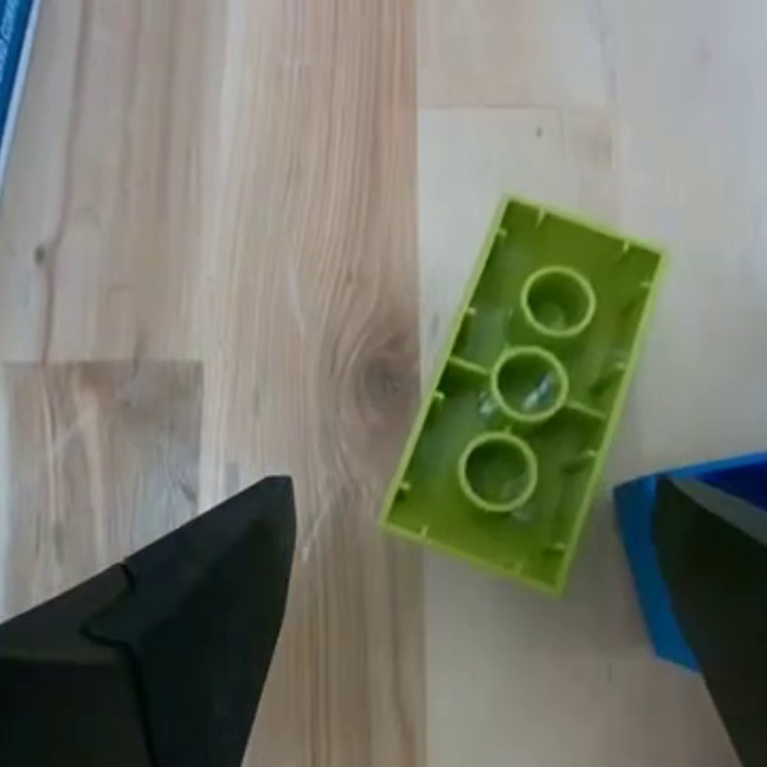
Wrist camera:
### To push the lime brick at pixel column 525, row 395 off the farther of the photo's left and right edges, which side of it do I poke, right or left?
Right.

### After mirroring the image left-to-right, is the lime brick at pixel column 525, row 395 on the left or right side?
Left.

